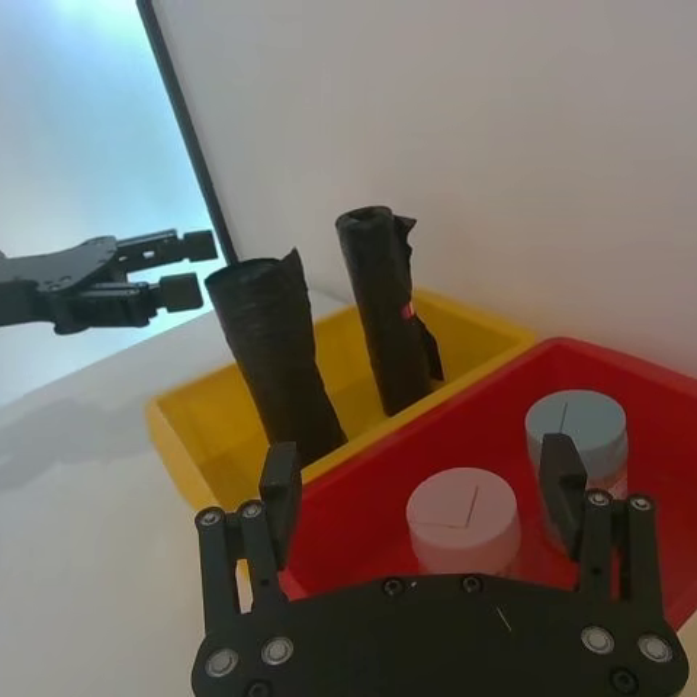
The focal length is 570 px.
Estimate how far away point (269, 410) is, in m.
0.367
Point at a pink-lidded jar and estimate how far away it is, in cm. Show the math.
Pixel: (463, 511)
Opposite edges: (407, 522), (519, 522)
Apparent size = 519 − 407 = 112 px
Actual size ≈ 4.8 cm
Distance from the camera = focal length × actual size / apparent size = 570 × 4.8 / 112 = 24.4 cm
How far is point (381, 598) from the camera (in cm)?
11.3
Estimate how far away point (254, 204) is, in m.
0.814
